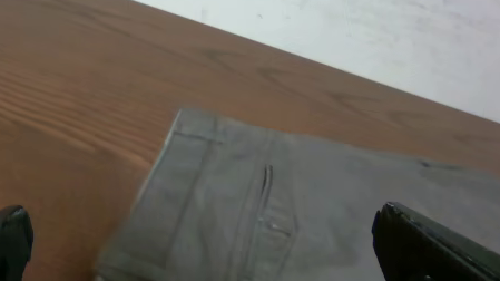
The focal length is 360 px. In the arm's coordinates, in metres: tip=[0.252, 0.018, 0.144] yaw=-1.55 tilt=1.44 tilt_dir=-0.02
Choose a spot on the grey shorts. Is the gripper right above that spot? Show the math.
Grey shorts: at (262, 199)
Spot straight below the gripper: below the picture
Offset right in the picture: about 0.102 m
Offset up in the picture: about 0.159 m
Picture right, in the arm's axes = (cos(yaw), sin(yaw)) = (cos(-1.55), sin(-1.55)) = (0.021, -1.000)
Picture up, in the arm's axes = (-sin(yaw), cos(yaw)) = (1.000, 0.021)
Move = offset right * picture right + offset up * picture up = 0.102 * (0.021, -1.000) + 0.159 * (1.000, 0.021) = (0.161, -0.099) m
New position = tip + move = (0.252, 0.018) + (0.161, -0.099) = (0.413, -0.081) m
Distance to move = sqrt(0.161^2 + (-0.099)^2) = 0.189 m
Lined up (within 0.02 m)? 0.189 >= 0.02, so no
